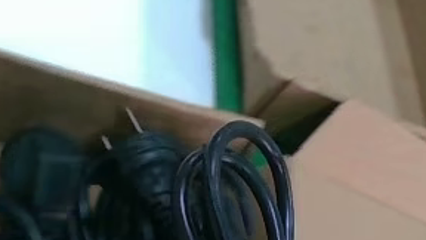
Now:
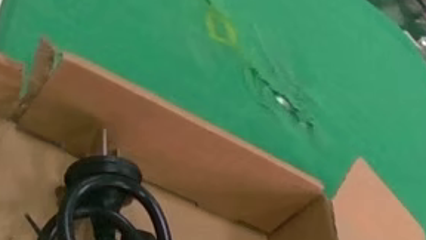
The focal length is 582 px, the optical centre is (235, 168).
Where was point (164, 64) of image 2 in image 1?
out of view
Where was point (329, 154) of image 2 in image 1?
out of view
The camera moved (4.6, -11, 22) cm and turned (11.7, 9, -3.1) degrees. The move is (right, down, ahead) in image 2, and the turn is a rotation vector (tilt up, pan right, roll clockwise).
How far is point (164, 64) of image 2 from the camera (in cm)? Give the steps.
In image 1: out of view, so can't triangulate
Depth ~ 41.9 cm
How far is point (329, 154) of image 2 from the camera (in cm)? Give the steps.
In image 1: out of view, so can't triangulate
Depth ~ 50.2 cm
